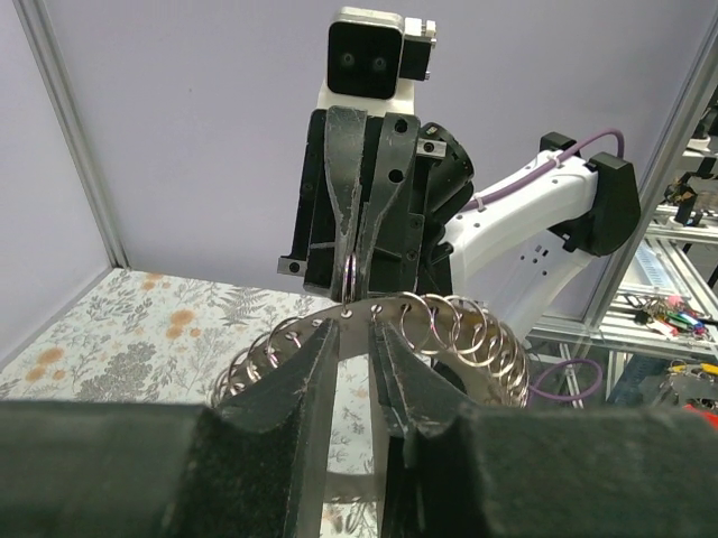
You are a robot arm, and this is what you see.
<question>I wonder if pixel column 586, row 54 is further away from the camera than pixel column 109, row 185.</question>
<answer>no</answer>
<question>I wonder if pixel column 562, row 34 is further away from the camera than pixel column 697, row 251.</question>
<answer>no</answer>
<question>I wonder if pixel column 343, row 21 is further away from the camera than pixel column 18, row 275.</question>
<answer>no</answer>
